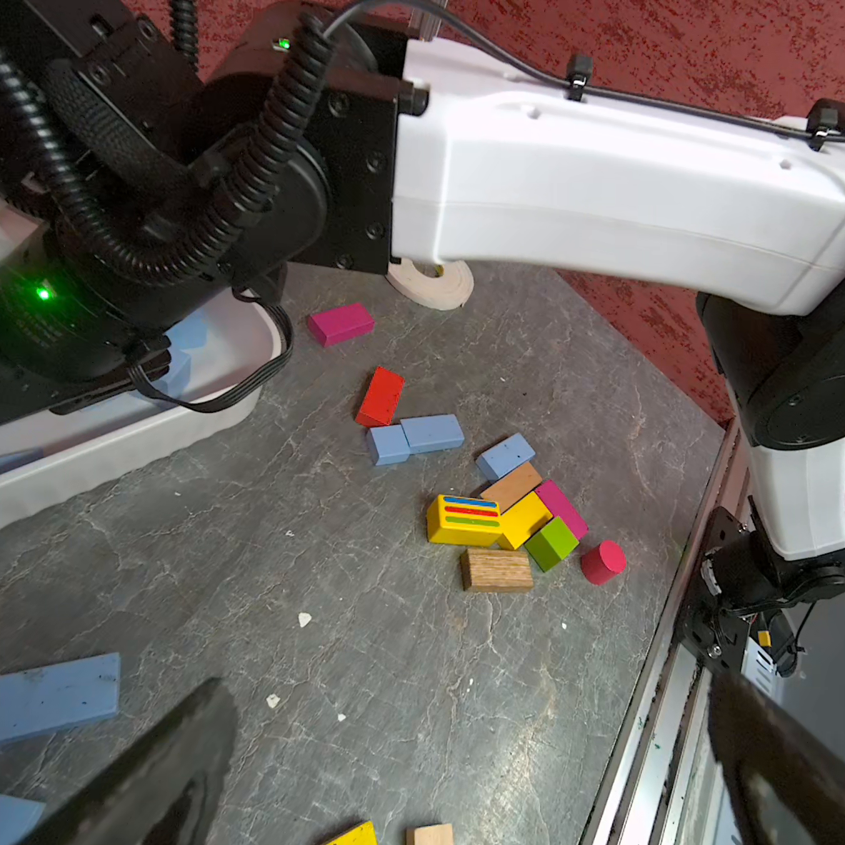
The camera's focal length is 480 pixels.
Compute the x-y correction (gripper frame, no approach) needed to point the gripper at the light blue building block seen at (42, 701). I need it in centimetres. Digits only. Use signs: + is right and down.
-21.7, +13.8
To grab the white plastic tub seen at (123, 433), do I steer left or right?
left
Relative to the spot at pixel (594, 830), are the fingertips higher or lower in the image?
higher
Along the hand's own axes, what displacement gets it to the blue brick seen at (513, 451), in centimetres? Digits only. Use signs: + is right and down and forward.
+4.1, +15.1, +35.6
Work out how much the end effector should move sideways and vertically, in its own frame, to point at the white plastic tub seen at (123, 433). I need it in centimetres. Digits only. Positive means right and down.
-20.2, +4.2
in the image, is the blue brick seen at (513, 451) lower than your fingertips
no
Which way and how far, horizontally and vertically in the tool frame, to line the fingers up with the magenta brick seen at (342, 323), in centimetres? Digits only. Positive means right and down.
-12.8, +4.4
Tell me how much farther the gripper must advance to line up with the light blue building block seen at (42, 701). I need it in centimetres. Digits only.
9.5
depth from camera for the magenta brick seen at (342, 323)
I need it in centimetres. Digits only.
47.8
